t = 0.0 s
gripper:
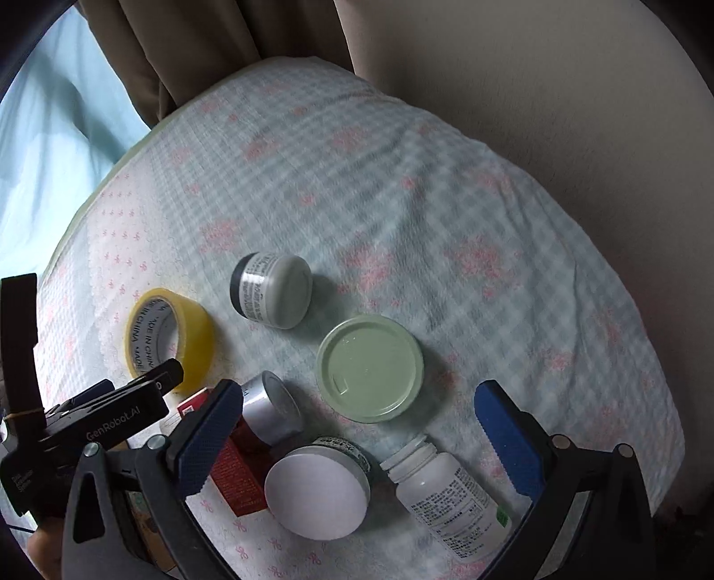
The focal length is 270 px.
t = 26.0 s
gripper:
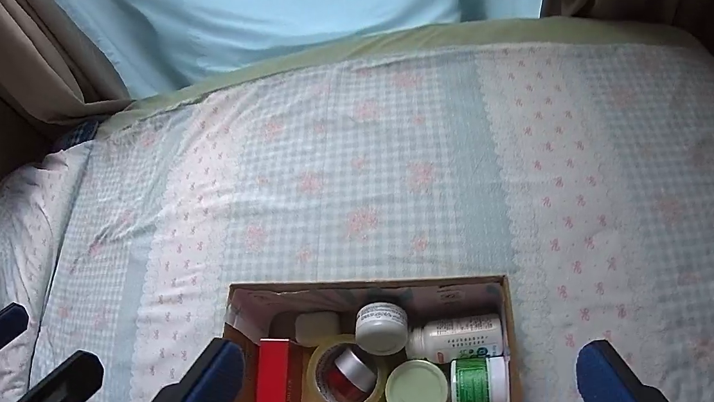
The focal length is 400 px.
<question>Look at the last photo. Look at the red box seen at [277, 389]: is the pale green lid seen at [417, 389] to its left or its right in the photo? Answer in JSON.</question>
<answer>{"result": "right"}</answer>
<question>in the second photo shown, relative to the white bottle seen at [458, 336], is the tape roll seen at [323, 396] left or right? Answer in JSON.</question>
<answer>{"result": "left"}</answer>
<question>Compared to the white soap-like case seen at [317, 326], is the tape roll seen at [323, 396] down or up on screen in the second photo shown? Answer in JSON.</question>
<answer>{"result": "down"}</answer>
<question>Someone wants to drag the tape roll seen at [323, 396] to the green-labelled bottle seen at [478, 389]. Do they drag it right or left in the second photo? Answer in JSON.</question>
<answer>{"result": "right"}</answer>
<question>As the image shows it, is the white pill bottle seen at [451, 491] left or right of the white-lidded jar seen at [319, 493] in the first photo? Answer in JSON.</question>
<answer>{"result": "right"}</answer>
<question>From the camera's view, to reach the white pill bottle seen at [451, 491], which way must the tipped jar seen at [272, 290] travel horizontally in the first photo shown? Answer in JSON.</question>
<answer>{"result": "right"}</answer>
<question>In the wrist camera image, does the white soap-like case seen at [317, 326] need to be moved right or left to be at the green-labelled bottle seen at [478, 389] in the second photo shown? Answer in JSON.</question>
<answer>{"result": "right"}</answer>
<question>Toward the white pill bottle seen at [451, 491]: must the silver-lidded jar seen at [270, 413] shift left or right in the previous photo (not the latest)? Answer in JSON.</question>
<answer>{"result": "right"}</answer>
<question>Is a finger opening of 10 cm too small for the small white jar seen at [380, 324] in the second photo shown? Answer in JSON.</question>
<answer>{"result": false}</answer>
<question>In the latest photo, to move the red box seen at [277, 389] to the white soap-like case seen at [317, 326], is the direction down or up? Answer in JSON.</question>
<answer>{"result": "up"}</answer>
